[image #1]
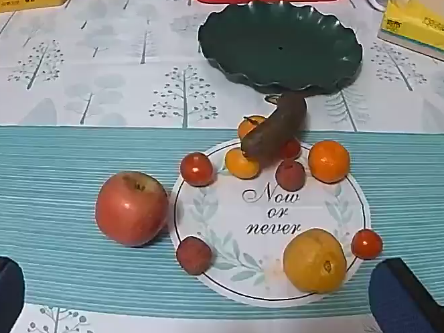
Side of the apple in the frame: left.
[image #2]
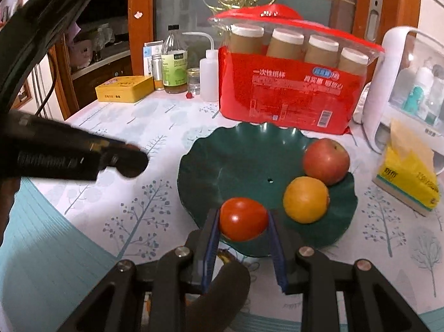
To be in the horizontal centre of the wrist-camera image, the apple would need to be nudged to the left.
